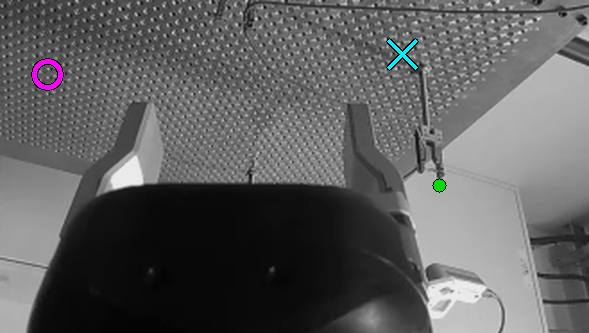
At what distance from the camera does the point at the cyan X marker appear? 71.0 centimetres.
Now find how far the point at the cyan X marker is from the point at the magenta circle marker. 50.6 centimetres.
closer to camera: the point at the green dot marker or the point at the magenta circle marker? The point at the magenta circle marker.
